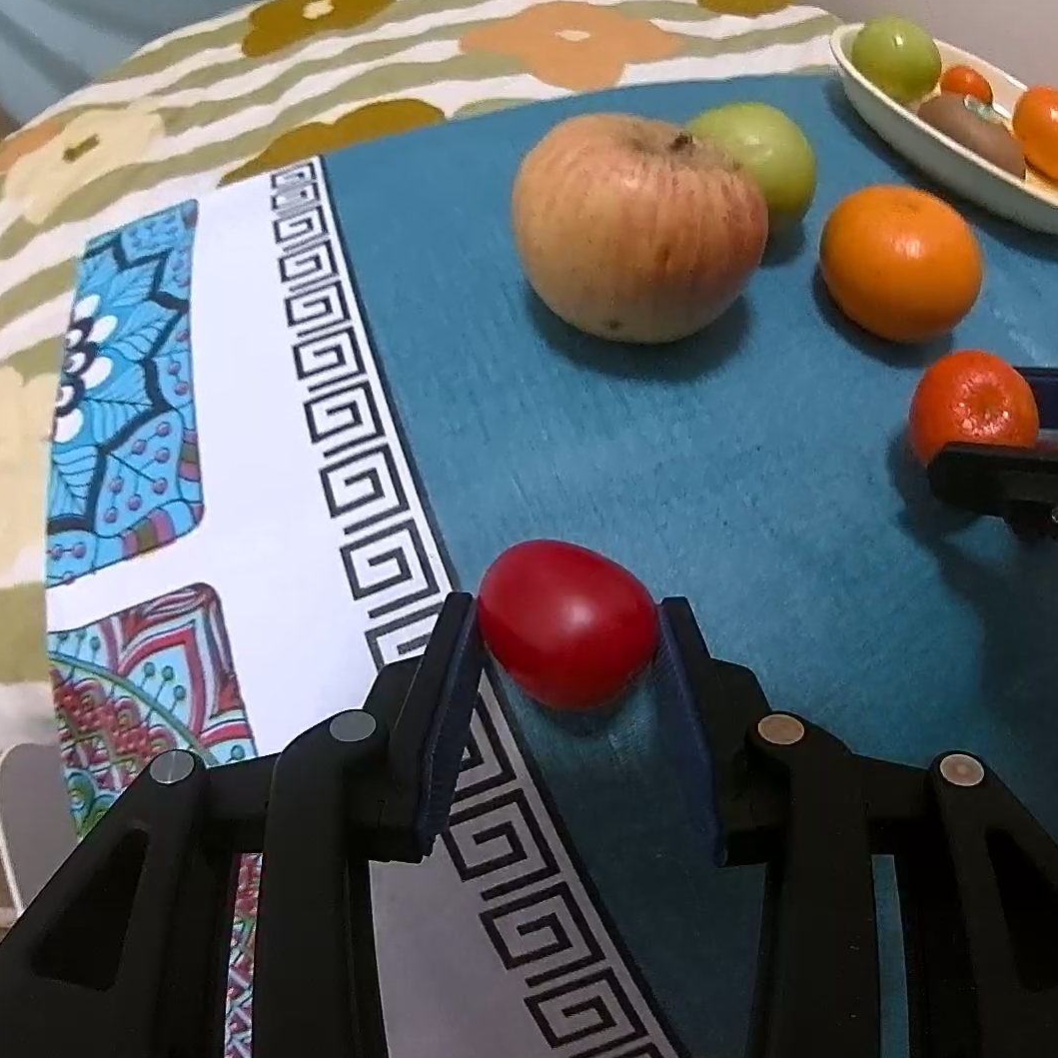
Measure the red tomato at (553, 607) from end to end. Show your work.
Physical size ≈ 3.7 cm
Opposite edges: (501, 554), (628, 682)
Apparent size = sqrt((628 - 501)^2 + (682 - 554)^2) = 180 px
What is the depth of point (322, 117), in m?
0.577
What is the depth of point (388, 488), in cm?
16.4
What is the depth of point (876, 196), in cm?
17.4
